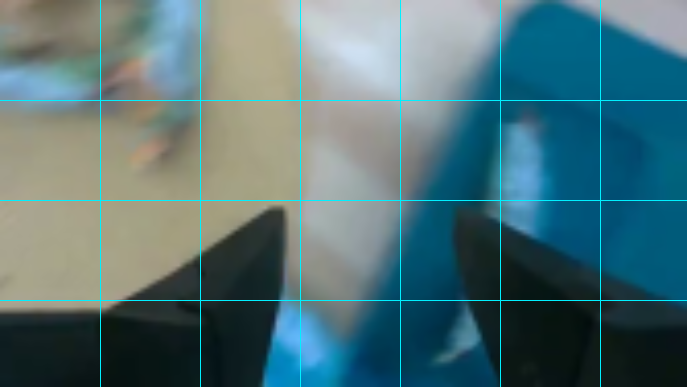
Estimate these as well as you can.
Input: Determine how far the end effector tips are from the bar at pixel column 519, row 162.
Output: 13.9 centimetres.
